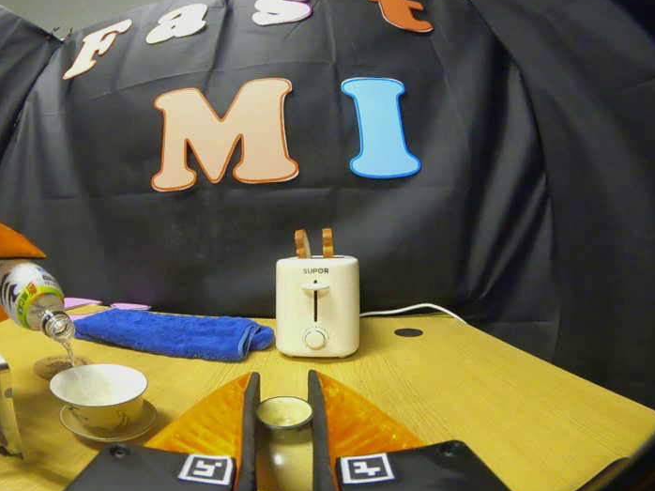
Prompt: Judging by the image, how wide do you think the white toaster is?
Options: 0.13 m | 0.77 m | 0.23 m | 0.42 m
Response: 0.13 m

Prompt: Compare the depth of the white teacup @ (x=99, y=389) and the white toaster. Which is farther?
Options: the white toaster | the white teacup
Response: the white toaster

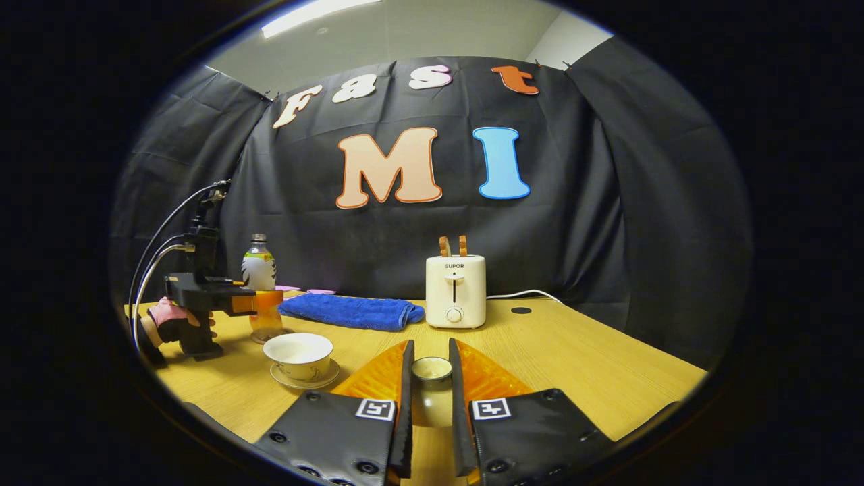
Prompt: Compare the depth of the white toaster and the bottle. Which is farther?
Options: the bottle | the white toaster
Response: the white toaster

